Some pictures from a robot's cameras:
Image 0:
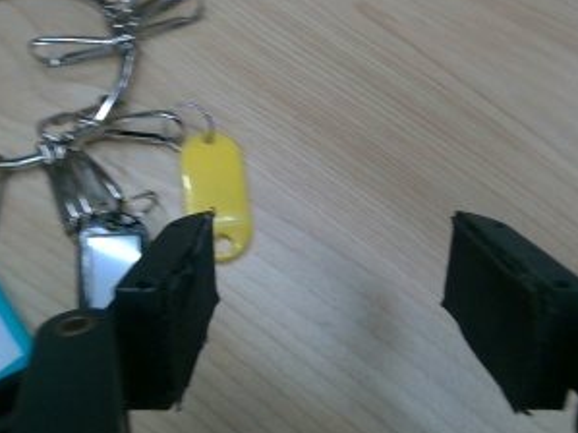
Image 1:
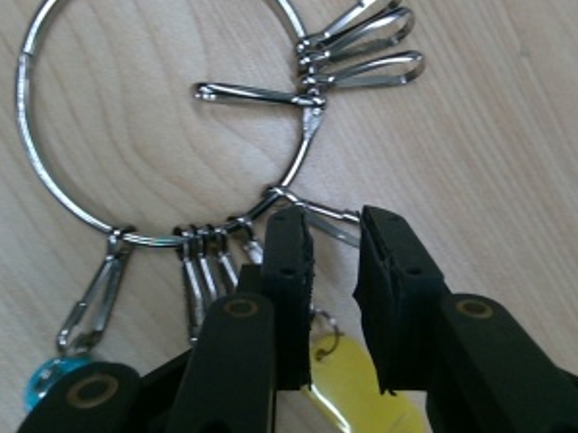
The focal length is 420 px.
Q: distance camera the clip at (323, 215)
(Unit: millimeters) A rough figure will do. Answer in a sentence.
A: The estimated depth of the clip at (323, 215) from the camera is 127 millimetres.
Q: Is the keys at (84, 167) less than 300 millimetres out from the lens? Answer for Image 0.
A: Yes
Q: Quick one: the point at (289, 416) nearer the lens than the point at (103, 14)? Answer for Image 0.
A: Yes
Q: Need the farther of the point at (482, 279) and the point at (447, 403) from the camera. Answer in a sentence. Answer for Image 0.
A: From the camera's viewpoint, the farther of the point at (482, 279) and the point at (447, 403) is the point at (447, 403).
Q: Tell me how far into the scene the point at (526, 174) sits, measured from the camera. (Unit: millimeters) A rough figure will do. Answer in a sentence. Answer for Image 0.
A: The point at (526, 174) lies at roughly 159 millimetres from the camera.
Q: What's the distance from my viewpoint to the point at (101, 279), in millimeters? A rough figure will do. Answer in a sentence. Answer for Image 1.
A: From where the picture was taken, the point at (101, 279) is about 119 millimetres away.
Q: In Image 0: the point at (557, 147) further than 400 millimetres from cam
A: No
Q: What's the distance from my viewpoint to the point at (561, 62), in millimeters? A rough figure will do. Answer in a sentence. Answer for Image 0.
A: The point at (561, 62) is at a depth of 179 millimetres.
